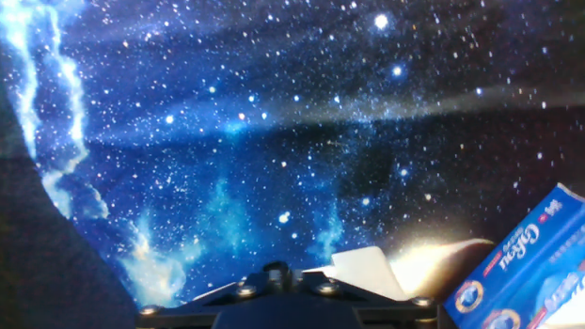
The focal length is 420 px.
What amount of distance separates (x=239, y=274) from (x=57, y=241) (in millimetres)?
140

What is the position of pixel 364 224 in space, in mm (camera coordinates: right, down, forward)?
(56, 47, 355)

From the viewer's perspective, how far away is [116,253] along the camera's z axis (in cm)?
35.4

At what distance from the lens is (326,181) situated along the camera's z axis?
344mm

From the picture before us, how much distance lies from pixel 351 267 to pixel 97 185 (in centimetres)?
19.8

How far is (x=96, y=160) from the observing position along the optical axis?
33.0 cm

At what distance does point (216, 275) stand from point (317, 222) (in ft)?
0.30

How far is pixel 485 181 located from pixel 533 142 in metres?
0.04

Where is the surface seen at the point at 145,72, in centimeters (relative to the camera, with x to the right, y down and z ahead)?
(-10.1, -6.3, 31.2)

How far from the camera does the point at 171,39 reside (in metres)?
0.31

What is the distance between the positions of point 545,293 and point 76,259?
1.164 ft

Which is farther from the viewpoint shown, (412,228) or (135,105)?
(412,228)

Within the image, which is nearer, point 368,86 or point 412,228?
point 368,86

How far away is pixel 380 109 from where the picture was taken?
1.074 feet

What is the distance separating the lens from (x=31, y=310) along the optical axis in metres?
0.37

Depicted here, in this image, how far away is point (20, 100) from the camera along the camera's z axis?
0.31 meters

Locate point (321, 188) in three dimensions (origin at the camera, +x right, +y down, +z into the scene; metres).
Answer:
(0.022, 0.018, 0.346)

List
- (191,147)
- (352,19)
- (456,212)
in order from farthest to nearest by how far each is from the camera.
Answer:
1. (456,212)
2. (191,147)
3. (352,19)

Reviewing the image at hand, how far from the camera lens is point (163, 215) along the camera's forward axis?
1.137 feet

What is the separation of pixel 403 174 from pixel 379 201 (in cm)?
2.8

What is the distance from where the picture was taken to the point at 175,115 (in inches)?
12.69

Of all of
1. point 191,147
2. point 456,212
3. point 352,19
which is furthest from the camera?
point 456,212

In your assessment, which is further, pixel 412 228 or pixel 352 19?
pixel 412 228
